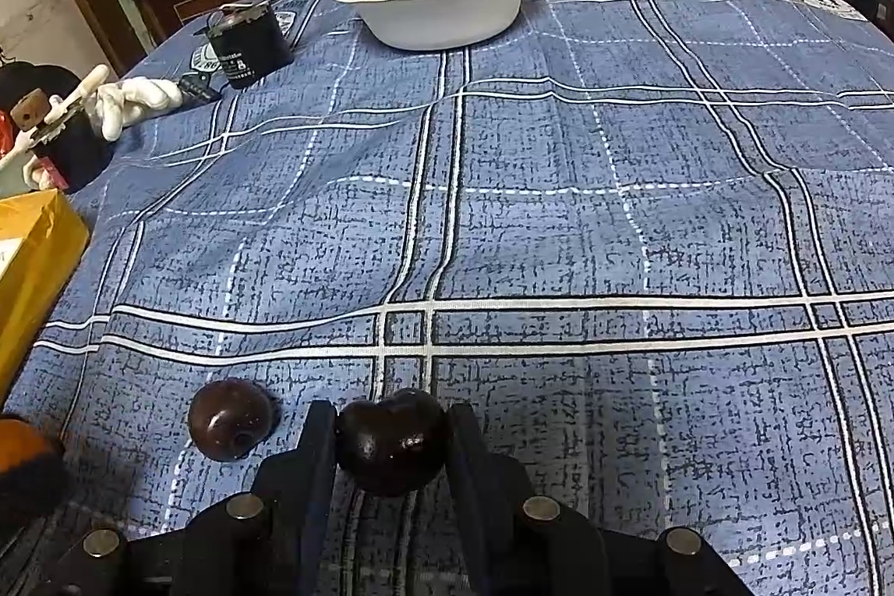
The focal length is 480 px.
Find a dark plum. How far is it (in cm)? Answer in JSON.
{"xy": [391, 440], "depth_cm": 10.9}
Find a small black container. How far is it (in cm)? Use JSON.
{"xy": [246, 50], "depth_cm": 32.5}
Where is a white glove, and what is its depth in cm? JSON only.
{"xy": [136, 101], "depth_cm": 32.8}
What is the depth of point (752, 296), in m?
0.129
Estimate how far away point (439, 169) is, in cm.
20.6
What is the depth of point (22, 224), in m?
0.279
